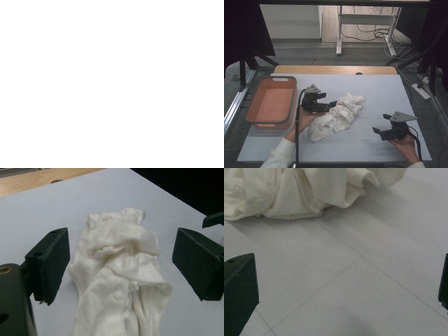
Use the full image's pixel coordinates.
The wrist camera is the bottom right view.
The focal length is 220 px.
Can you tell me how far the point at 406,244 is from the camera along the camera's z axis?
0.639 feet

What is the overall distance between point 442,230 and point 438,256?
0.03 metres

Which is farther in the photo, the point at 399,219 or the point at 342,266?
the point at 399,219

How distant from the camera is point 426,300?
16.0 centimetres

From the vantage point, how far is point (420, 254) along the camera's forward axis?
18.7 centimetres

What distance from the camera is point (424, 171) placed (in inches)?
10.60

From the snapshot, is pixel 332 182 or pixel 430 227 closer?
pixel 332 182

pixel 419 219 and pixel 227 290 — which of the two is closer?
pixel 227 290

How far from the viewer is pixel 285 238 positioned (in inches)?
7.78

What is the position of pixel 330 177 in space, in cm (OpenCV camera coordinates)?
(-0.4, -5.9, 17.2)

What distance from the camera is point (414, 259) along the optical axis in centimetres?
18.4

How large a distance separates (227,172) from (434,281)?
233 millimetres

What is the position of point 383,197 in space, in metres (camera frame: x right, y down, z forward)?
(0.052, -0.059, 0.236)

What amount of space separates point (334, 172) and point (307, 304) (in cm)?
10.4

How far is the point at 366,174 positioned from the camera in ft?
0.59

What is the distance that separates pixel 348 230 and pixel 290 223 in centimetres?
5.8

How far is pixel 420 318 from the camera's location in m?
0.15
